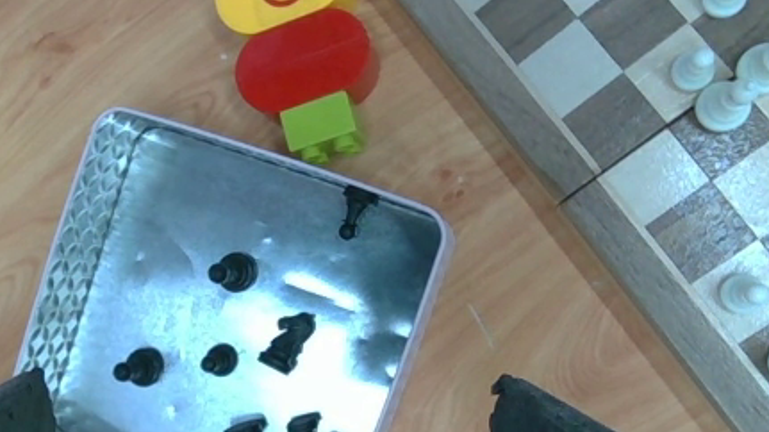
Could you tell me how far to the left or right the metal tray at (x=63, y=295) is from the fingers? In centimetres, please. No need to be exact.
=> Left by 11 centimetres.
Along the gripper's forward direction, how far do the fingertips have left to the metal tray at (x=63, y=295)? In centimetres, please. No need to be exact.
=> 16 centimetres.
